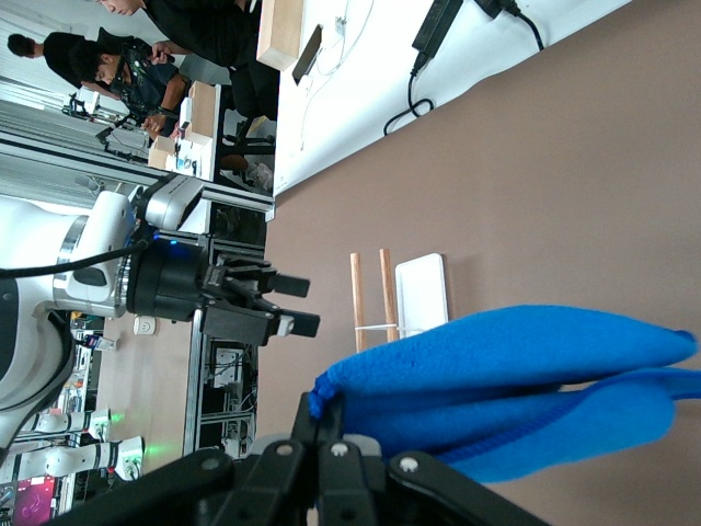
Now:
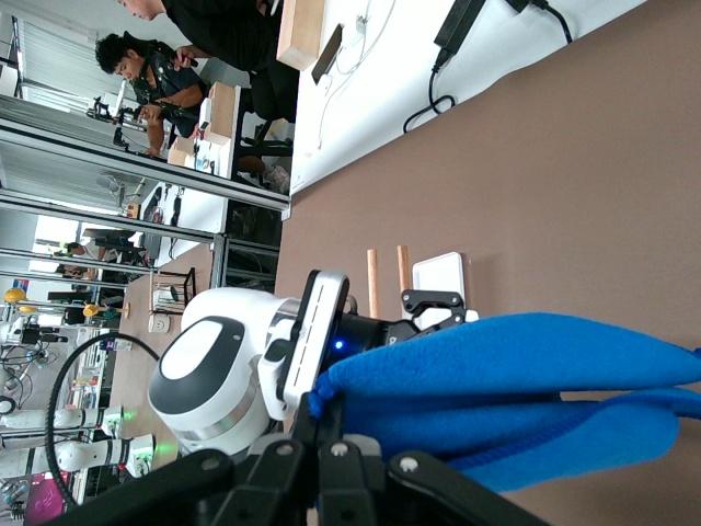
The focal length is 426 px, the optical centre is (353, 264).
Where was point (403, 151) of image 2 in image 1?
[384, 153]
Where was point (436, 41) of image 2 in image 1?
[414, 44]
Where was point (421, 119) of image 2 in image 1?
[401, 122]
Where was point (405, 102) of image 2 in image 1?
[385, 104]
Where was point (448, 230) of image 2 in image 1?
[429, 232]
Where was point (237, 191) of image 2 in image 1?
[219, 193]
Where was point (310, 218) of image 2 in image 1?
[294, 220]
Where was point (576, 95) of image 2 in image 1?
[548, 101]
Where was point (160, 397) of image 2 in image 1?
moved
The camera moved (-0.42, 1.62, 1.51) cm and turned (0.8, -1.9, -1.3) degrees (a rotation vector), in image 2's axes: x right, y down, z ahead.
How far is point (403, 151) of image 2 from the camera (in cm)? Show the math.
In image 1: (384, 153)
Lens distortion: small
Without the rotation = (384, 153) rotated by (-0.8, 1.9, 1.3) degrees = (401, 160)
Disparity in y = 160 - 151 = 9 px, too small to triangulate
Depth by eye ≈ 89.3 cm
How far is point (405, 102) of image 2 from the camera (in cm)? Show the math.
In image 1: (385, 104)
Lens distortion: small
Without the rotation = (385, 104) rotated by (-0.8, 1.9, 1.3) degrees = (403, 111)
Disparity in y = 111 - 102 = 9 px, too small to triangulate
Depth by eye ≈ 91.4 cm
